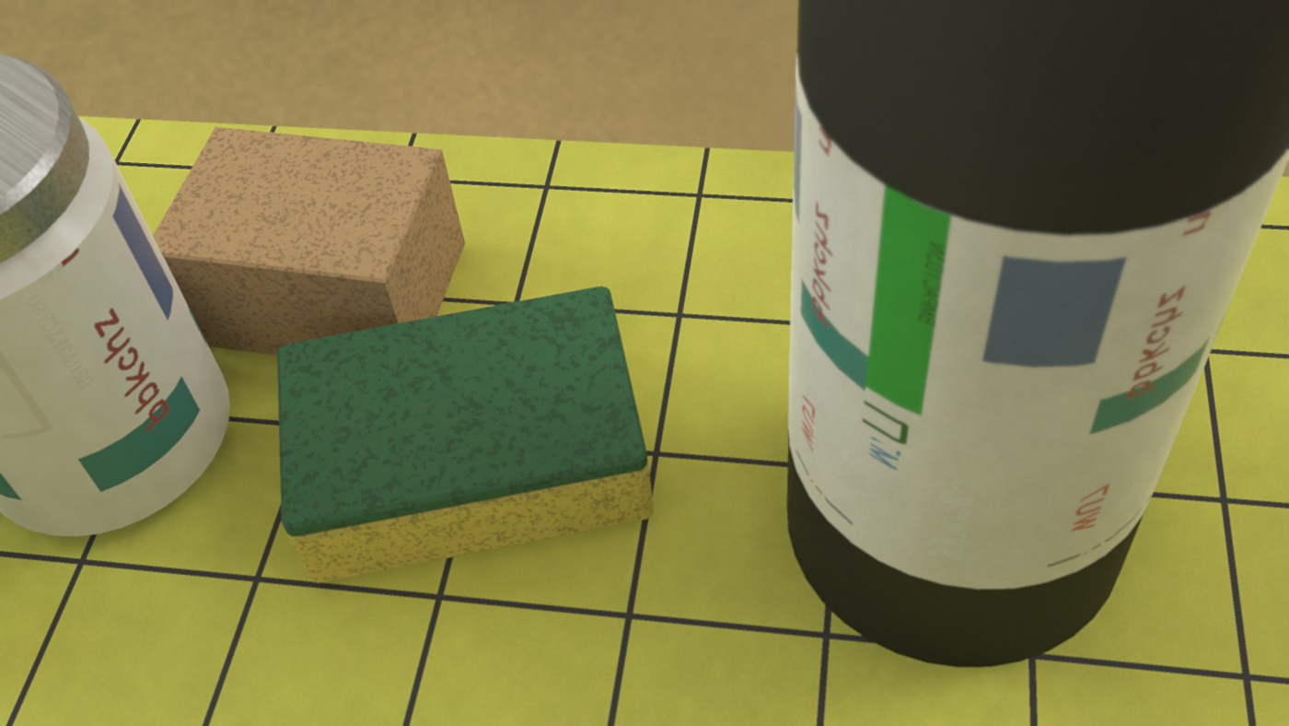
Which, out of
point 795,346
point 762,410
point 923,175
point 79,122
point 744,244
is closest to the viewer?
point 923,175

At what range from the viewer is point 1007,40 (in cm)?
19.5

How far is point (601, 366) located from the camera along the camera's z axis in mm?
370

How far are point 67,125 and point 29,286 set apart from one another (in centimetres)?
3.7

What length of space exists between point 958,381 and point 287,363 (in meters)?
0.20

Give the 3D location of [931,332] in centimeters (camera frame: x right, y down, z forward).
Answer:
(5.1, -0.6, 24.9)

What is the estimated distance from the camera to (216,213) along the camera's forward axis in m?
0.40

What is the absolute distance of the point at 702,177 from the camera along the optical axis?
0.45 meters

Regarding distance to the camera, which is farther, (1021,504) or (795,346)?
(795,346)

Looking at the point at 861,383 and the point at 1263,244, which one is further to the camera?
the point at 1263,244

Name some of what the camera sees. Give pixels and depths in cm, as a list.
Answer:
- sponge (458, 435): 35.9 cm

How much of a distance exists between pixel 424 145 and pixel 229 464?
13.5cm

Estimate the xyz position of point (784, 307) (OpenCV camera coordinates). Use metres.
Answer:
(0.042, -0.017, 0.417)

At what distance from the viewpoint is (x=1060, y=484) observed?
0.28 metres

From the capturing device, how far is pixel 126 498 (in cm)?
37.0

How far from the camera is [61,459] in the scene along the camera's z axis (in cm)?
35.0

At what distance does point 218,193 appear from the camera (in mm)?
404

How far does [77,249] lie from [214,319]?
0.10m
